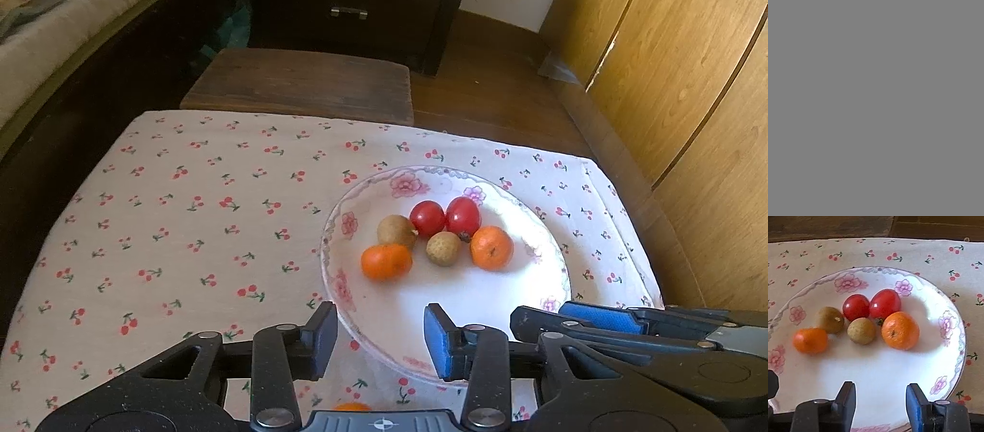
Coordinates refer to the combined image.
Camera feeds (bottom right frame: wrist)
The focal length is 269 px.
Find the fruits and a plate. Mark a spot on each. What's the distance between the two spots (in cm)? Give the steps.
Fruits: at (858, 323), depth ≈ 25.0 cm
Plate: at (877, 400), depth ≈ 22.3 cm
Offset in the image plane ≈ 6.9 cm
Depth offset = 25.0 − 22.3 = 2.7 cm
Distance = √(offset in the image plane² + depth offset²) = √(6.9² + 2.7²) = 7.4 cm
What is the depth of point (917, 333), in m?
0.24
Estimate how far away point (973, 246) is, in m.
0.33
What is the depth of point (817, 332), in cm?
24.9
